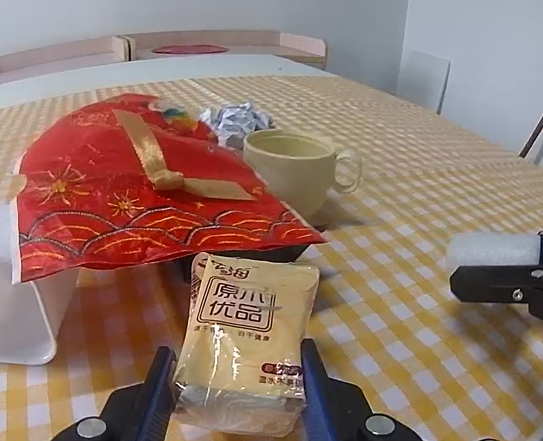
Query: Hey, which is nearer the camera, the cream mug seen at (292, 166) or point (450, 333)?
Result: Point (450, 333).
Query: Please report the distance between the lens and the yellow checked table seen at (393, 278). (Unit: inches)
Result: Approx. 9.4 in.
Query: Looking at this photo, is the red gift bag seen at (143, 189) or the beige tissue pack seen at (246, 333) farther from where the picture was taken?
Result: The red gift bag.
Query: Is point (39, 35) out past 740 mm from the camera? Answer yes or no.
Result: Yes.
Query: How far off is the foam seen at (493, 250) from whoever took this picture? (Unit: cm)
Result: Approx. 18.5 cm.
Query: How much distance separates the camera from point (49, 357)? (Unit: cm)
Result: Approx. 14.9 cm.
